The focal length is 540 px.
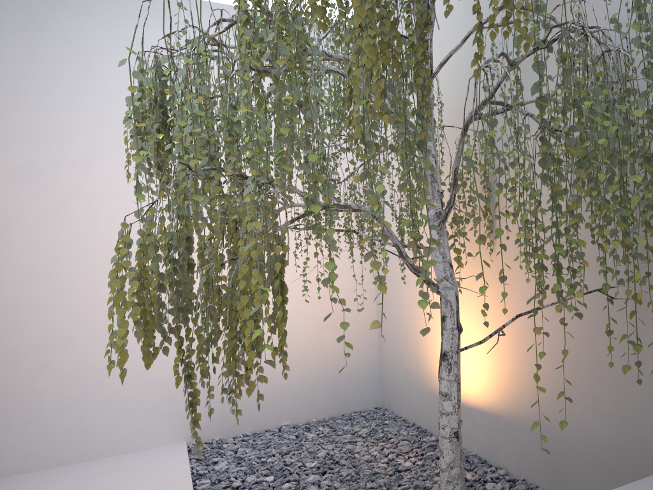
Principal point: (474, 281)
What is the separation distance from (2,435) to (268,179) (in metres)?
3.17

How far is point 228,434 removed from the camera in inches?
157

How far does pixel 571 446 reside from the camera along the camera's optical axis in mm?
2429

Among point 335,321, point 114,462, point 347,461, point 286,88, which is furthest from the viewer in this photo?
point 335,321

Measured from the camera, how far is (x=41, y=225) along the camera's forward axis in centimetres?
345

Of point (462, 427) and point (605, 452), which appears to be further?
point (462, 427)

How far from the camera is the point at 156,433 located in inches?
148

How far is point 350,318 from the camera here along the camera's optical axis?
14.6 ft

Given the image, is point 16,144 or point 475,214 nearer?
point 475,214

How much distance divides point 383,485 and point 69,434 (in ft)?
7.46

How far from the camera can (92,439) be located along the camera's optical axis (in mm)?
3571

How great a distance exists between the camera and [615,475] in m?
2.20

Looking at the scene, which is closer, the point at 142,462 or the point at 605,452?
the point at 605,452

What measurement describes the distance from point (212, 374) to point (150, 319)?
2836 mm

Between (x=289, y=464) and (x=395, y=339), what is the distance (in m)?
1.26

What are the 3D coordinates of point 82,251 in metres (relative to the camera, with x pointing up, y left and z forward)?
(0.20, 2.62, 3.56)

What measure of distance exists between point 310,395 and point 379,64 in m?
3.53

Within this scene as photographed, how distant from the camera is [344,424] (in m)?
4.10

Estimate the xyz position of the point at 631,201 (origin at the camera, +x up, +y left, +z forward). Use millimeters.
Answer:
(181, -345, 1213)

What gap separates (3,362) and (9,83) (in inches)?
69.2

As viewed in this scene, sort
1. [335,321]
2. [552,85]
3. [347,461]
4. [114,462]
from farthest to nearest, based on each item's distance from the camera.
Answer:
1. [335,321]
2. [114,462]
3. [347,461]
4. [552,85]

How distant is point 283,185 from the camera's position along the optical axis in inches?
52.7

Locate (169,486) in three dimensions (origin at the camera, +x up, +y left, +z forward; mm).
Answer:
(-1138, 1685, 2976)
